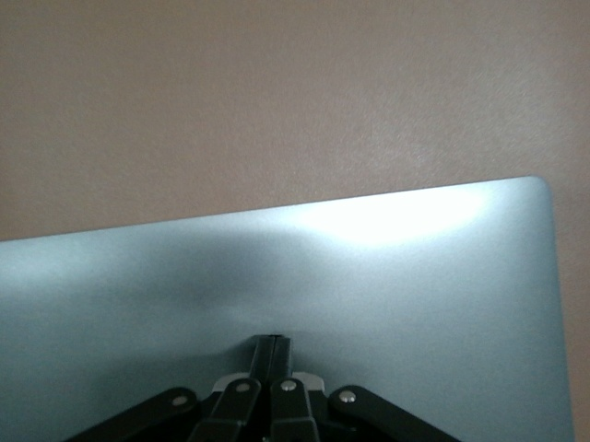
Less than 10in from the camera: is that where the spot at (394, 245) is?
yep
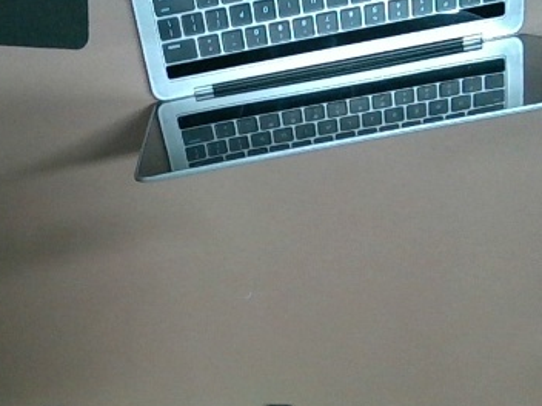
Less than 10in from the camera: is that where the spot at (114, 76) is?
nope
